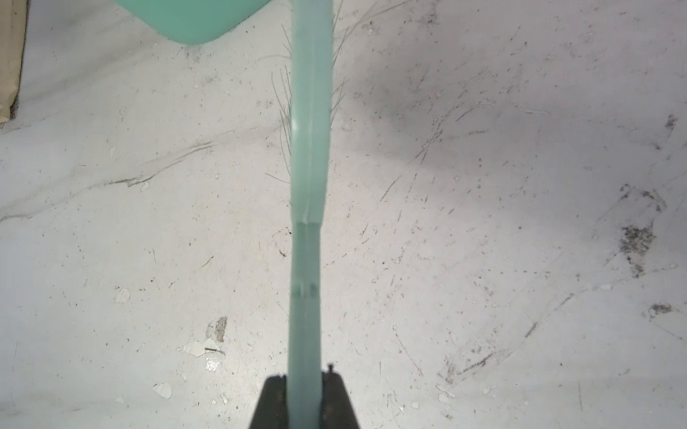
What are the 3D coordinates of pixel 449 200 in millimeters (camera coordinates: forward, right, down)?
(254, 70, -10)

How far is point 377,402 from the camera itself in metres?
0.253

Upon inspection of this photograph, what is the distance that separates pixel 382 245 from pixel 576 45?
0.174 metres

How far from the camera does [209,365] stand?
0.281 metres

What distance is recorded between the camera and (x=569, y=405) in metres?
0.231

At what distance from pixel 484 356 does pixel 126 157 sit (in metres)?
0.330

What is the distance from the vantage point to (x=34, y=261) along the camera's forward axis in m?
0.331

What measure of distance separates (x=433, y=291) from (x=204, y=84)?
0.248m

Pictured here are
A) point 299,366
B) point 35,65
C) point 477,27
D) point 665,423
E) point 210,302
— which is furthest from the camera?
point 35,65

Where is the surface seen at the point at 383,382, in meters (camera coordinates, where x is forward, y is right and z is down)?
(0.253, 0.024, 0.104)

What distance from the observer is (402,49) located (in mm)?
270

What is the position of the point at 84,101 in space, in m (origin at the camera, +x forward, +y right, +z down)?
(0.336, -0.269, -0.110)

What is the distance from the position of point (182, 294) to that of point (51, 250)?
16.3cm

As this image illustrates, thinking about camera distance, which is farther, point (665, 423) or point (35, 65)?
point (35, 65)

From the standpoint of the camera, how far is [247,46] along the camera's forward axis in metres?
0.299

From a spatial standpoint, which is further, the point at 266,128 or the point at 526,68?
the point at 266,128

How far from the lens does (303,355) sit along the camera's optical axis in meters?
0.084

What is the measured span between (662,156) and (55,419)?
49.7 centimetres

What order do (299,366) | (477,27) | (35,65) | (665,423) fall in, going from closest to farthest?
(299,366)
(665,423)
(477,27)
(35,65)

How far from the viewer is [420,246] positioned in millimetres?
255

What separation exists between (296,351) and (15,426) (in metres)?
0.413

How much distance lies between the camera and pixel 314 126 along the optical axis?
86 millimetres

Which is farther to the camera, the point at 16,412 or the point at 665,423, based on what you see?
the point at 16,412
